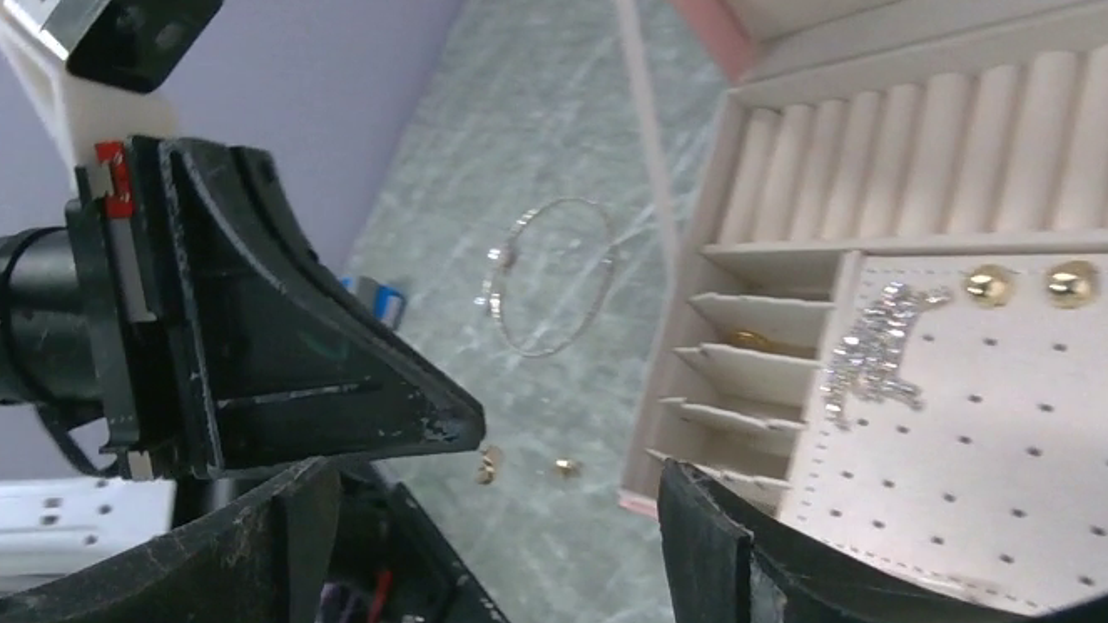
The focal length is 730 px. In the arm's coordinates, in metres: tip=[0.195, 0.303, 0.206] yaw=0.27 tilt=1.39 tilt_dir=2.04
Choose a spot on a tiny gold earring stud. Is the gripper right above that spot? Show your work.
Tiny gold earring stud: at (1072, 281)
Spot straight below the gripper: (788, 556)
Error right in the image ~ 0.089 m
Error up in the image ~ 0.058 m
Image right, in the arm's axes = (cos(yaw), sin(yaw)) = (cos(0.27), sin(0.27)) = (0.964, 0.267)
Image up, in the arm's axes = (-sin(yaw), cos(yaw)) = (-0.267, 0.964)
Move = error right * image right + error up * image up = 0.089 * (0.964, 0.267) + 0.058 * (-0.267, 0.964) = (0.070, 0.080) m
New position = tip + move = (0.195, 0.303) + (0.070, 0.080) = (0.265, 0.383) m
Length of the move = sqrt(0.070**2 + 0.080**2) = 0.106 m
Lined up (within 0.02 m)? 0.106 >= 0.02, so no
